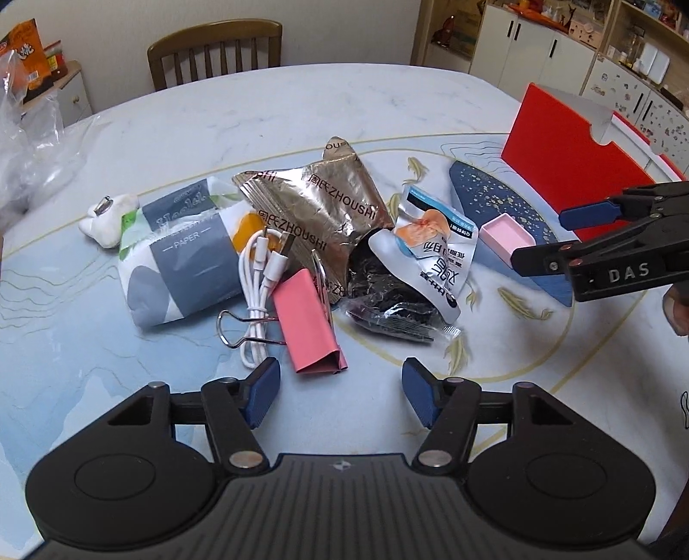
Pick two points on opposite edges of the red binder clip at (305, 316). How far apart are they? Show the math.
Actual size ≈ 5.3 cm
Endpoints: (295, 273), (319, 372)
Size in pixels = √((319 − 295)² + (372 − 273)²) = 102 px
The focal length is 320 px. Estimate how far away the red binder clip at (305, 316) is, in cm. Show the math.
Depth = focal length × actual size ÷ size in pixels = 320 × 5.3 ÷ 102 = 16.6 cm
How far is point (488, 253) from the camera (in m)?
0.239
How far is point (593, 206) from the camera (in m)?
0.184
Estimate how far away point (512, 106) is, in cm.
48.1
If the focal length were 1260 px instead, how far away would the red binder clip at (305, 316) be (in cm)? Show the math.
Depth = focal length × actual size ÷ size in pixels = 1260 × 5.3 ÷ 102 = 65.5 cm
